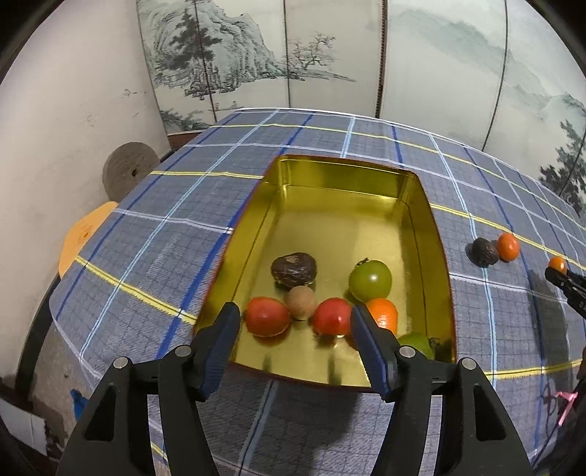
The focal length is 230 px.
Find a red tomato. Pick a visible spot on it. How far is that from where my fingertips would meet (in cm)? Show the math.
Where the fingertips would meet: at (293, 306), depth ≈ 13.1 cm
Red tomato: at (332, 314), depth ≈ 15.5 cm
Ahead = object depth − fingertip depth = 15.5 − 13.1 = 2.4 cm
Right of the fingertips ≈ 2.9 cm
Down from the fingertips ≈ 1.4 cm
Distance = √(ahead² + right² + down²) = √(2.4² + 2.9² + 1.4²) = 4.0 cm
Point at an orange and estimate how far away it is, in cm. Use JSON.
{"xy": [385, 314], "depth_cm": 14.1}
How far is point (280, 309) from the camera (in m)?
0.162
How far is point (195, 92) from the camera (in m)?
1.047
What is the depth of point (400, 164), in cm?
33.9
